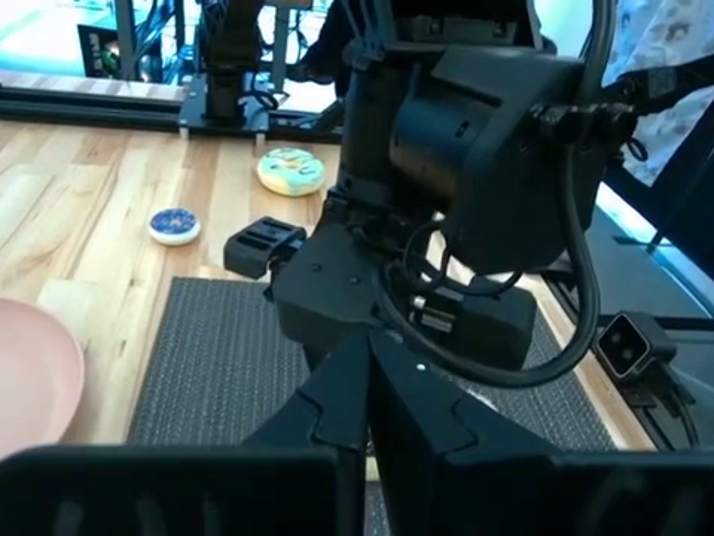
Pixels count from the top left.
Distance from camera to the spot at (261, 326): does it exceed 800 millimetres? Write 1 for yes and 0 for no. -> 0
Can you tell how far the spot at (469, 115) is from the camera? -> Roughly 169 millimetres
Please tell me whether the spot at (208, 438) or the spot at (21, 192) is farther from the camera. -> The spot at (21, 192)
